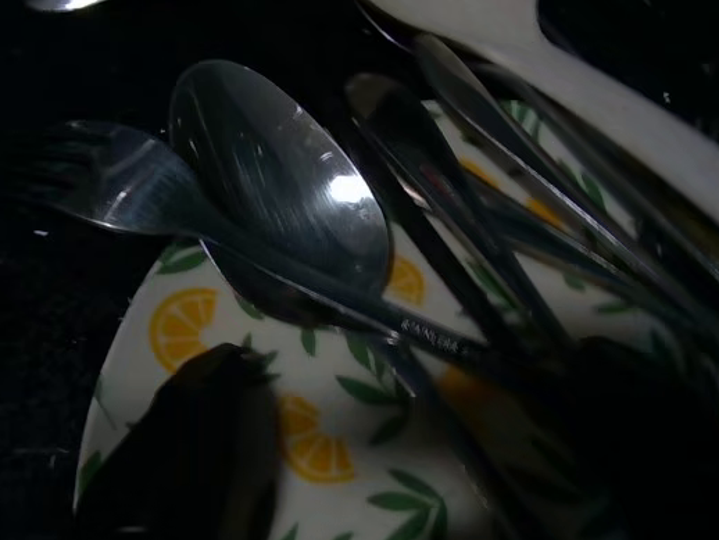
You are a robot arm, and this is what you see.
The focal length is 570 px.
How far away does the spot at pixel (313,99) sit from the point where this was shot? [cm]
13.7 cm
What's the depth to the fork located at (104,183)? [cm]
11.6 cm
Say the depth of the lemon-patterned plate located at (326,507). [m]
0.101 m
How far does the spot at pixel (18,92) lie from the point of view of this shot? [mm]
149 mm
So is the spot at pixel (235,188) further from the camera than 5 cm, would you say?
yes
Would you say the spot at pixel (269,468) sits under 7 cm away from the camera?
no
